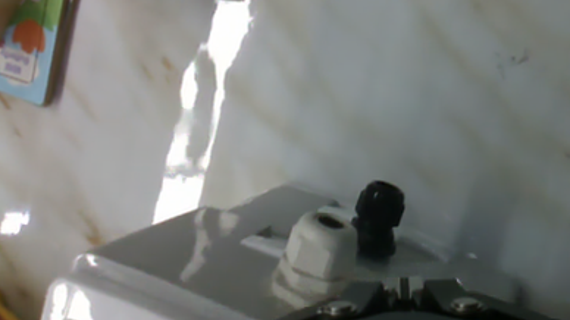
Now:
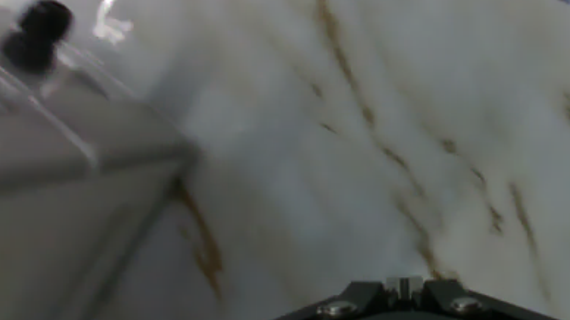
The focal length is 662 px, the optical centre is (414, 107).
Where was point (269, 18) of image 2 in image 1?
[561, 135]
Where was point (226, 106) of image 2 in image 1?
[538, 236]
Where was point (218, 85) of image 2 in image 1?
[522, 217]
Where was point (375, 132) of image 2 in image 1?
out of view
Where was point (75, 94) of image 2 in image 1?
[418, 273]
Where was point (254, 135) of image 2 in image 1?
out of view
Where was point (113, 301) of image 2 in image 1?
out of view
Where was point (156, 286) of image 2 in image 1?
out of view
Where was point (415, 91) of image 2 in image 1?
out of view
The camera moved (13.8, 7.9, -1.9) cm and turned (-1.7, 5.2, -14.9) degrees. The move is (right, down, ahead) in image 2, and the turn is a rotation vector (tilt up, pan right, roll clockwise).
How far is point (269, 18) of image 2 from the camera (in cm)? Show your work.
Same point in image 1: (561, 135)
Lens distortion: small
With the camera's turn undone = (561, 135) rotated by (1.7, -5.2, 14.9) degrees = (490, 144)
Disparity in x = 490 - 269 = 221 px
Pixels from centre = 490 - 414 = 76 px
Depth = (focal length * move right - pixels from centre * move ahead) / disparity = (662 * 13.8 - 76 * (-1.9)) / 221 = (9135.6 - (-144.4)) / 221 = 9280 / 221 = 42.0 cm
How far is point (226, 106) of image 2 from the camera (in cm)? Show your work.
Same point in image 1: (538, 236)
Lens distortion: small
With the camera's turn undone = (538, 236) rotated by (1.7, -5.2, 14.9) degrees = (443, 234)
Disparity in x = 443 - 226 = 217 px
Pixels from centre = 443 - 414 = 29 px
Depth = (focal length * move right - pixels from centre * move ahead) / disparity = (662 * 13.8 - 29 * (-1.9)) / 217 = (9135.6 - (-55.1)) / 217 = 9190.7 / 217 = 42.4 cm
